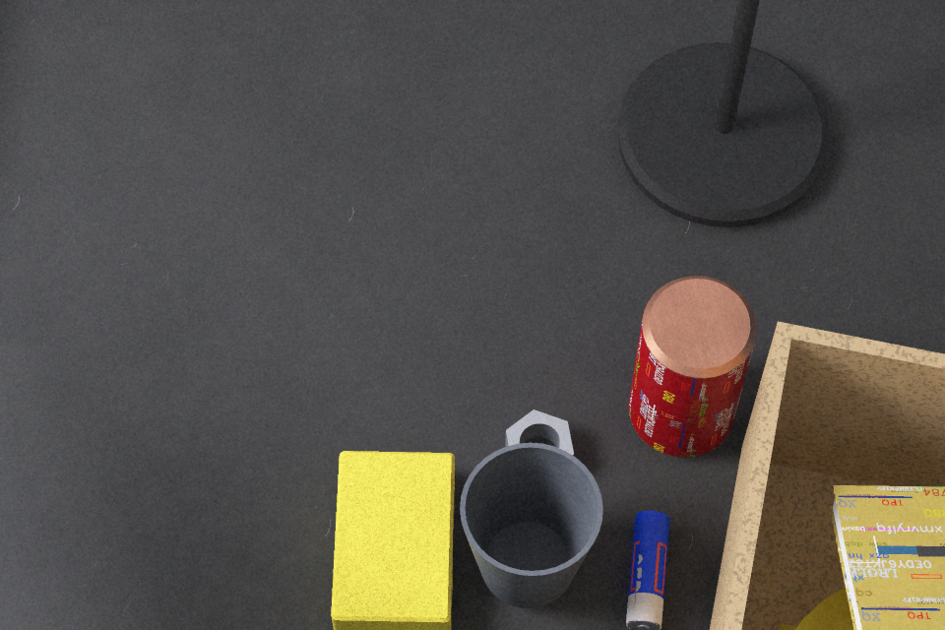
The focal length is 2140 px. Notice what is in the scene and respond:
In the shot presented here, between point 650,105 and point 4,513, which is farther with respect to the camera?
point 650,105

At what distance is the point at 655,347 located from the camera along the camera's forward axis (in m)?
1.226

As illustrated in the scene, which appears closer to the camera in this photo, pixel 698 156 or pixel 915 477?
pixel 915 477

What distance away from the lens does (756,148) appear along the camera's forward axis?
4.617 ft

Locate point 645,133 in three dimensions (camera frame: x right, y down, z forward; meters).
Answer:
(0.114, -0.120, 1.412)

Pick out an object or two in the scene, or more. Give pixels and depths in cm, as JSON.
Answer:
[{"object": "cup", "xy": [531, 521], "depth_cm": 130.1}, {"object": "can", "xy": [691, 365], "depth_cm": 121.9}]

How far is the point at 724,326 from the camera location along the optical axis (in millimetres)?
1230

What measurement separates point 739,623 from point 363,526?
266 mm

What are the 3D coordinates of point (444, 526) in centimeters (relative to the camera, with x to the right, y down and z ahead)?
(-1.7, 12.5, 126.9)

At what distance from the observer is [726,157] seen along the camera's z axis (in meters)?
1.404

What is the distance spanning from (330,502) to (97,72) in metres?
0.356

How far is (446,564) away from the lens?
4.127 feet

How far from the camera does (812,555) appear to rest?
1.293m

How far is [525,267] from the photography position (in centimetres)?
138.6

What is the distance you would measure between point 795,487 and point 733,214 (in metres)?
0.188

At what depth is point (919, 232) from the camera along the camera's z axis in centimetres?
139.9

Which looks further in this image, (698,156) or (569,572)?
(698,156)

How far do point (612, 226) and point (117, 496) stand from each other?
14.29 inches
